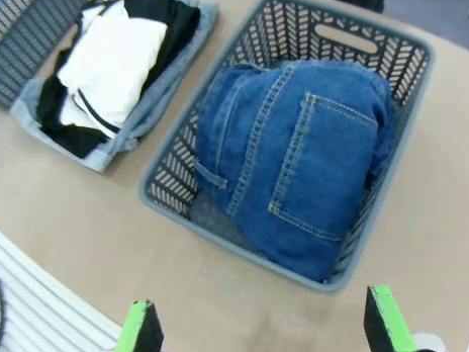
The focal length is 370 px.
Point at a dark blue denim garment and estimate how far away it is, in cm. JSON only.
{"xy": [295, 137], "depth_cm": 35.0}
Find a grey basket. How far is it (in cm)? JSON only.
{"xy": [277, 32], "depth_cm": 46.6}
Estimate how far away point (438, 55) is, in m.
0.508
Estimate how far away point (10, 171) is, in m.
0.515
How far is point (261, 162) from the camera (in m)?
0.374
